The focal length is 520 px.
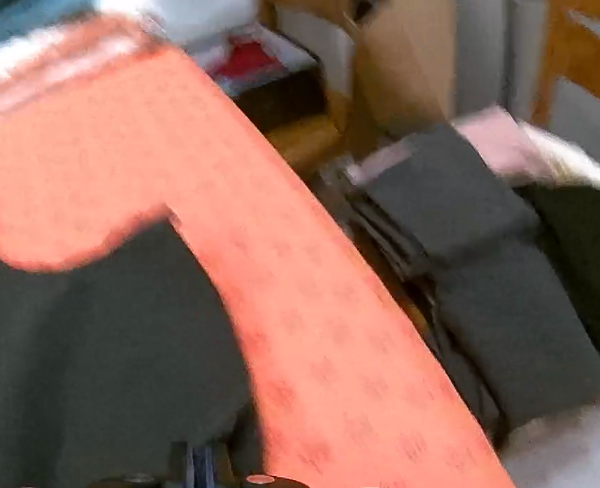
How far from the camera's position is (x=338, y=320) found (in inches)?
8.50

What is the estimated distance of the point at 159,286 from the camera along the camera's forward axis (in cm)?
22.0

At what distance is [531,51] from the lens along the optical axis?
903 millimetres

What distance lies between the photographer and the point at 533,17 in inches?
33.68

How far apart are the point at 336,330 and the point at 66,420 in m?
0.116

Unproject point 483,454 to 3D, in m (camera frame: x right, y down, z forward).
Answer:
(0.068, 0.070, 0.167)

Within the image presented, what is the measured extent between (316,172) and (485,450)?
79.3 cm

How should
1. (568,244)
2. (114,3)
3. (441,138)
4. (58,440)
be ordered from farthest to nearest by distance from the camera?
(441,138)
(568,244)
(114,3)
(58,440)

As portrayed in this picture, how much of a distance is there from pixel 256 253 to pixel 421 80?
628 millimetres

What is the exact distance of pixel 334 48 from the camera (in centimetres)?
99.5

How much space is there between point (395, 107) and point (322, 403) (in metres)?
0.708

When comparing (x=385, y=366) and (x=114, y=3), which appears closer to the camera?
(x=385, y=366)

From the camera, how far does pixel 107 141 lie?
13.72 inches

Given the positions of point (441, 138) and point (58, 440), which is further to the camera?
point (441, 138)

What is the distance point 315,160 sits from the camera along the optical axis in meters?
0.926

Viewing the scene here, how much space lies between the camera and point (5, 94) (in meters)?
0.417

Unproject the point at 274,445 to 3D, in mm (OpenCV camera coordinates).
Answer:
(-8, 73, 179)

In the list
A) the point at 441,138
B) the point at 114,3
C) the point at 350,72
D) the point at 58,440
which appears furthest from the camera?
the point at 350,72

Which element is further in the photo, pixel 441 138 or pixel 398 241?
pixel 441 138

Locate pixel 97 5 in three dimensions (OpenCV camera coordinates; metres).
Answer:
(-0.164, -0.215, 0.399)

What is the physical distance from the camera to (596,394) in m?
0.463

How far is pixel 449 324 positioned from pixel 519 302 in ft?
0.279

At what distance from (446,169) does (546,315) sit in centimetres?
22.9
